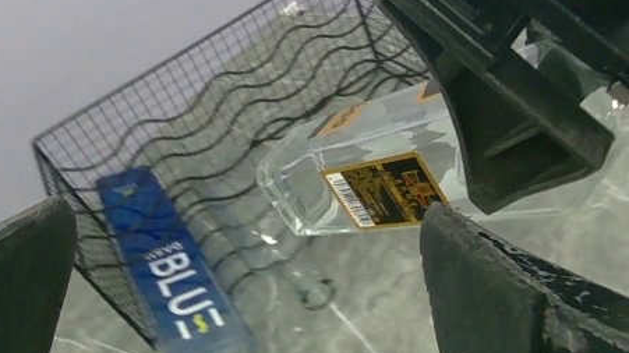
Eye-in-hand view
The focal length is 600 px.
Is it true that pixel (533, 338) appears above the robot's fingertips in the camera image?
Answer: No.
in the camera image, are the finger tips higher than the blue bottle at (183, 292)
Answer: Yes.
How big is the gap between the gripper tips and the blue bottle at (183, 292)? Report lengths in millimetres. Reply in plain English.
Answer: Distance from the fingertips to the blue bottle at (183, 292): 326 mm.
